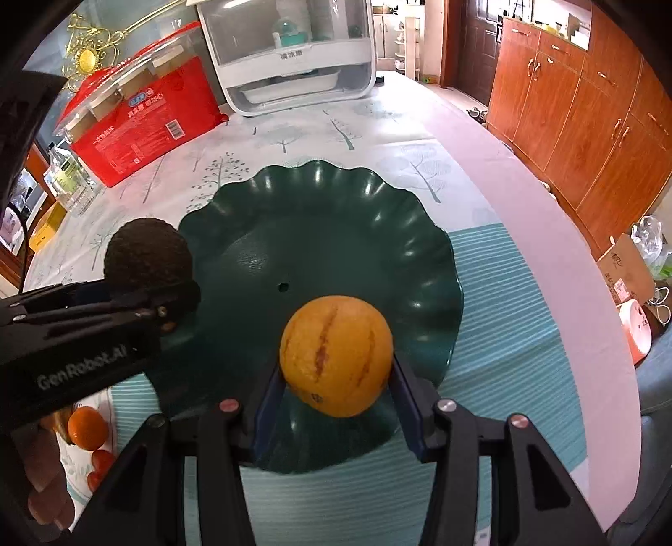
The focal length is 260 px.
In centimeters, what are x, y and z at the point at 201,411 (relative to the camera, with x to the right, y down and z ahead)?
(-8.7, 7.9, 13.5)

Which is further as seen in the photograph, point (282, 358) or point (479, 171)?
point (479, 171)

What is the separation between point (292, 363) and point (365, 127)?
12.48 inches

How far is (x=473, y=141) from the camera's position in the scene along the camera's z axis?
0.871ft

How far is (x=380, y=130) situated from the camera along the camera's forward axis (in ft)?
0.93

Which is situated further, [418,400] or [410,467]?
[410,467]

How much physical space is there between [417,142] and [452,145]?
0.04 m

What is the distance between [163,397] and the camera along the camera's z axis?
0.13 m

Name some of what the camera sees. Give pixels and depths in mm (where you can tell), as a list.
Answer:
- yellow-orange striped melon (336, 361): 90 mm
- avocado (147, 256): 108 mm
- white plate (80, 471)

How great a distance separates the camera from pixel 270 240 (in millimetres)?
200

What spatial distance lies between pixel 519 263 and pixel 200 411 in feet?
0.88

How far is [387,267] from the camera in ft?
0.57

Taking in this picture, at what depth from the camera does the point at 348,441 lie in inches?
4.64

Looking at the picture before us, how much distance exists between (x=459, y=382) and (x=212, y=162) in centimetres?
37.6

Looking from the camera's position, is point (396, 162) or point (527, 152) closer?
point (396, 162)

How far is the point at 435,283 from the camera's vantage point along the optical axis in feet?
0.51

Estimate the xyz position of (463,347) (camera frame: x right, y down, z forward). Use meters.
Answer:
(0.085, 0.040, 0.155)

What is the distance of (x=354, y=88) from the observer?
0.33 meters
